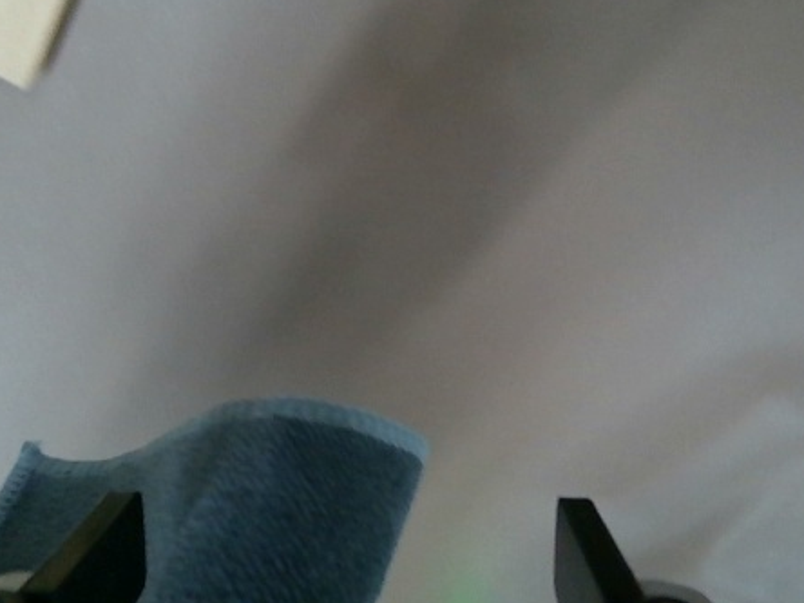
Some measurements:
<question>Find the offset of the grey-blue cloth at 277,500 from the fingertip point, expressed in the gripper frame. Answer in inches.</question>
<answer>0.7 in to the left / 0.0 in up / 0.1 in forward</answer>
